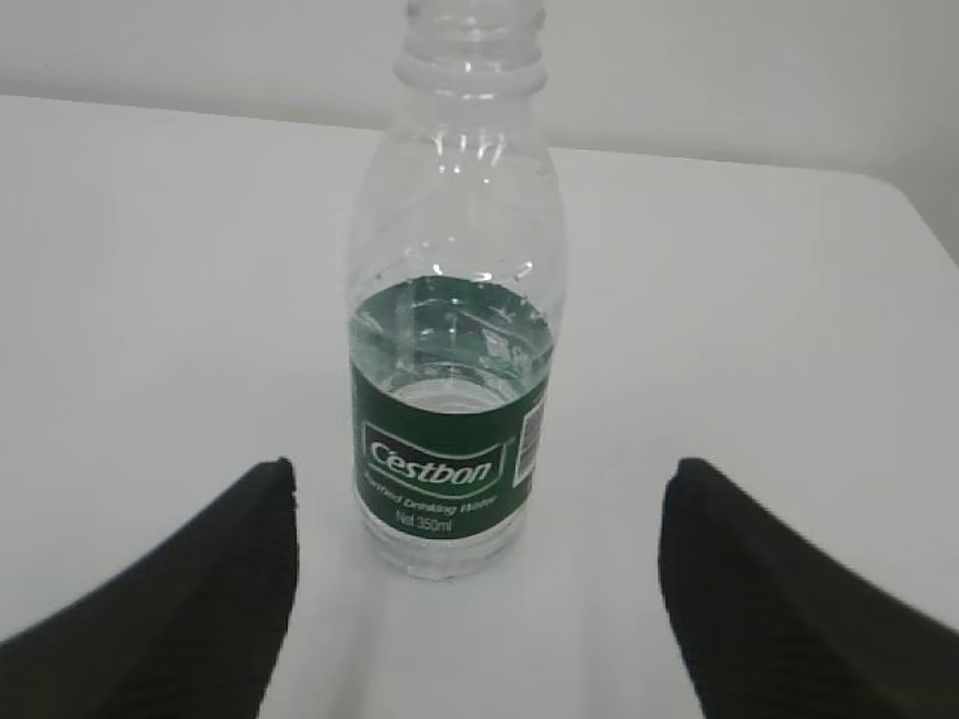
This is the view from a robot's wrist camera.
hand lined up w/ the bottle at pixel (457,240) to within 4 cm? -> Yes
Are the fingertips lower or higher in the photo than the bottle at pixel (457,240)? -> Lower
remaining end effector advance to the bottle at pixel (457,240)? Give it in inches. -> 2.7 in
